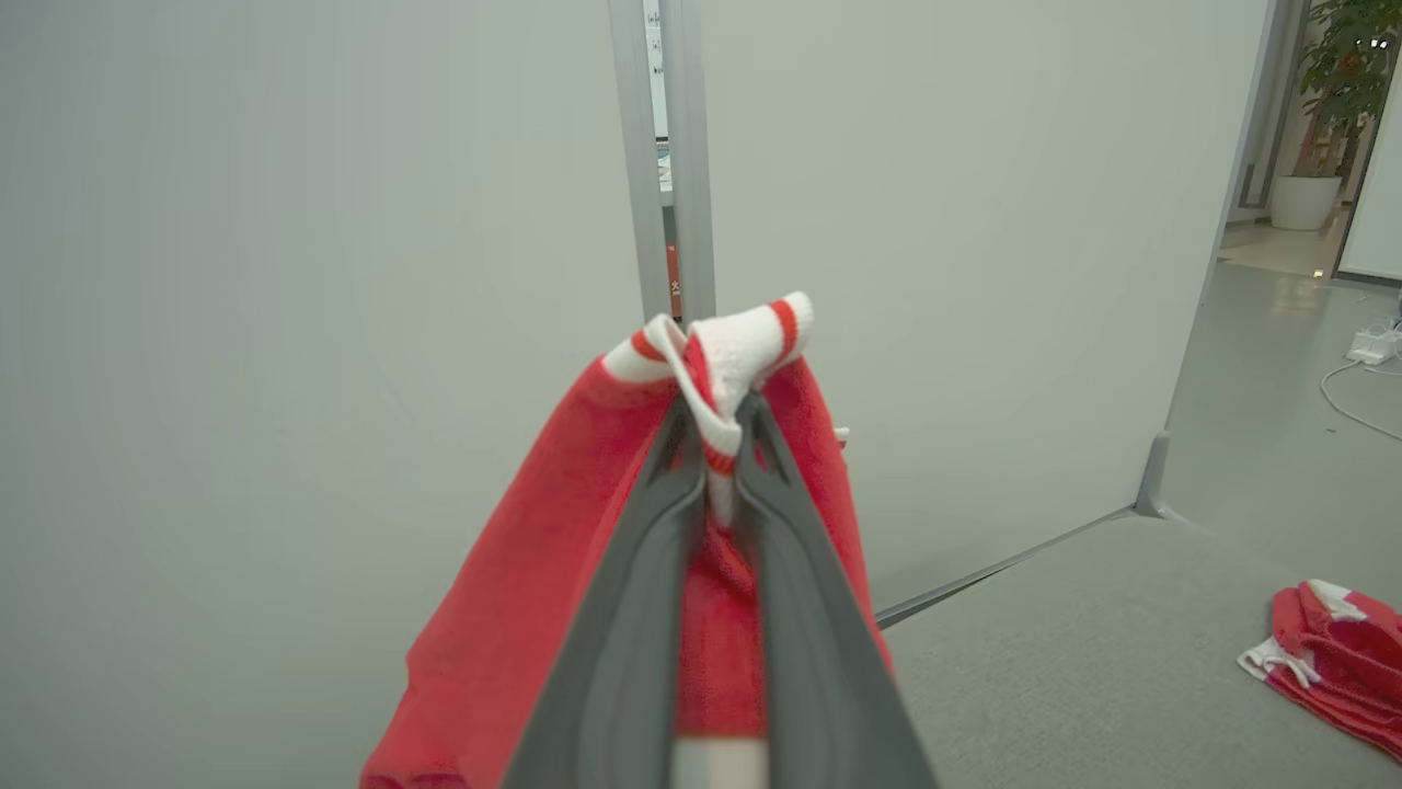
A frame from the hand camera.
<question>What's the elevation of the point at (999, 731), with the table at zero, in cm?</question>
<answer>0.0 cm</answer>
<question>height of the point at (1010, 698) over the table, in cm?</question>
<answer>0.0 cm</answer>
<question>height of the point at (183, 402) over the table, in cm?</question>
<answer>25.4 cm</answer>
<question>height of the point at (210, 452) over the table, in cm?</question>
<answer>20.7 cm</answer>
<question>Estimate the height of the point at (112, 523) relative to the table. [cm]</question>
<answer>15.4 cm</answer>
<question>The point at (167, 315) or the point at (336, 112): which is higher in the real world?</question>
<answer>The point at (336, 112)</answer>
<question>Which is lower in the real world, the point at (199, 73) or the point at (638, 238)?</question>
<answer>The point at (638, 238)</answer>
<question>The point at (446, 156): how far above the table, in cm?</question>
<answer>44.0 cm</answer>
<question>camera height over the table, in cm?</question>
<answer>38.8 cm</answer>
